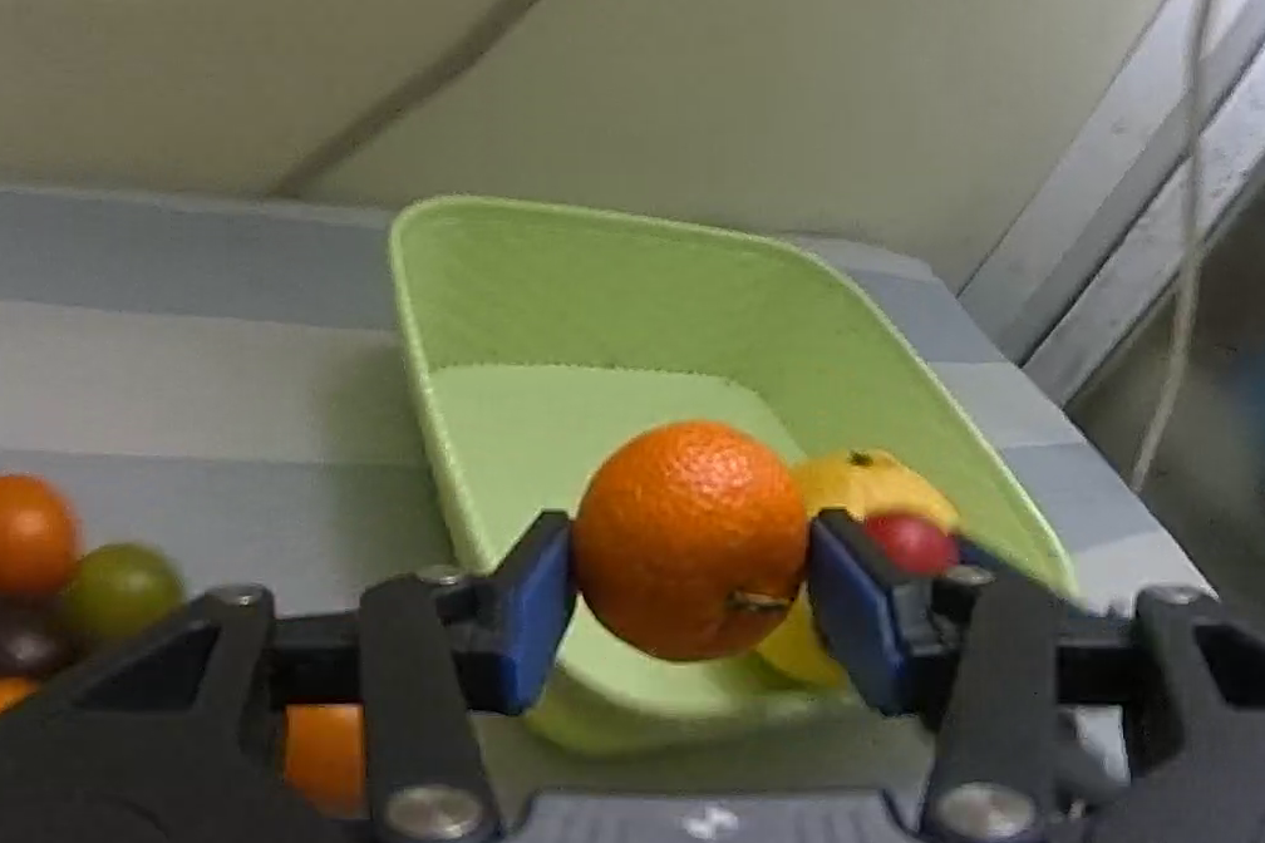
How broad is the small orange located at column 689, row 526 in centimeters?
3.4 centimetres
